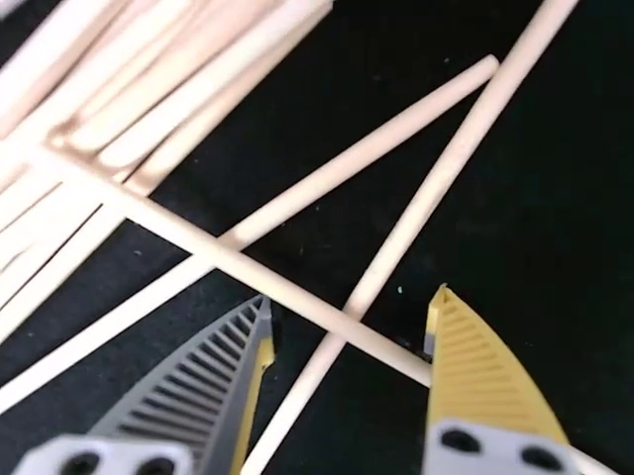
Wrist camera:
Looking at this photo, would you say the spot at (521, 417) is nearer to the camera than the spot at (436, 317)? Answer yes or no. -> Yes.
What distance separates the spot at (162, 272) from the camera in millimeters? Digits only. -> 119
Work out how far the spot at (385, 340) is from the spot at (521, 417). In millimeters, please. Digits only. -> 45
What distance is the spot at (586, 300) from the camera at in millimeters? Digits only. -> 120
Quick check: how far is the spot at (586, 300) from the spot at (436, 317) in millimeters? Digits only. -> 43
